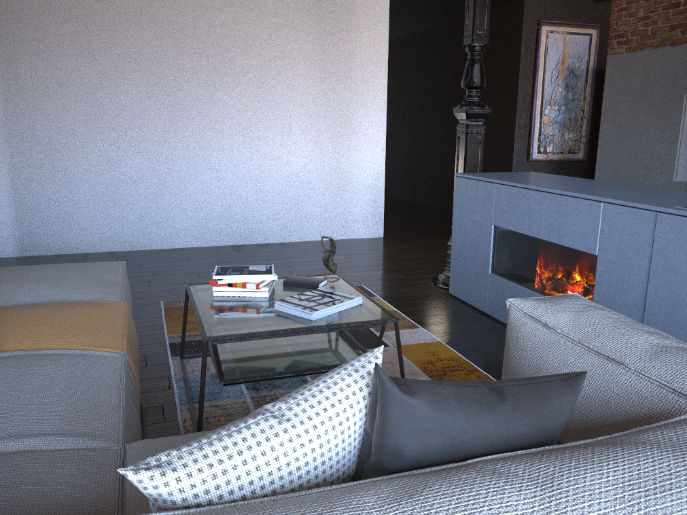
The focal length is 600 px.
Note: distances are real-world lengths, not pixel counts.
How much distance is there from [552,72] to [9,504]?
21.3ft

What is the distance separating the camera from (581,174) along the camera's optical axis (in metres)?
6.91

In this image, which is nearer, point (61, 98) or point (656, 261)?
point (656, 261)

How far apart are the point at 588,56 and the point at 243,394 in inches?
225

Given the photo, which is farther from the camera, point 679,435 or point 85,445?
point 85,445

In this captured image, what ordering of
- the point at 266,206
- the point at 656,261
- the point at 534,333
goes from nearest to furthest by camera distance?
the point at 534,333
the point at 656,261
the point at 266,206

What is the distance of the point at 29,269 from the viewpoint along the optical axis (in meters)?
3.10

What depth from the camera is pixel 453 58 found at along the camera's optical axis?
301 inches

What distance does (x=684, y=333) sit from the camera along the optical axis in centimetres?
237

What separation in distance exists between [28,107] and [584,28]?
5.52m

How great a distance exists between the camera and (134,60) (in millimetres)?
5162

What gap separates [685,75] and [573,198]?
9.45 feet

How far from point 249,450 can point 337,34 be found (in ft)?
17.5

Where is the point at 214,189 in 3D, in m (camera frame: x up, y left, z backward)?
(0.63, 1.20, -5.61)

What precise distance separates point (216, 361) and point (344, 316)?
52cm

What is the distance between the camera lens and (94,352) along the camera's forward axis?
2.07m

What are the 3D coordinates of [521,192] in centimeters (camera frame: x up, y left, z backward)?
(36, -98, -332)

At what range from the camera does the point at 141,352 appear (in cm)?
308

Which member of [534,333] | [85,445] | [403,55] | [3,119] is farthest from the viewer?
[403,55]

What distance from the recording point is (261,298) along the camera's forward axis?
104 inches

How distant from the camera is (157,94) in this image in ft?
17.3

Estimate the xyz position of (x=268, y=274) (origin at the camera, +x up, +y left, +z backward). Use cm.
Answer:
(-8, 33, -265)

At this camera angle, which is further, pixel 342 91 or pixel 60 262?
pixel 342 91
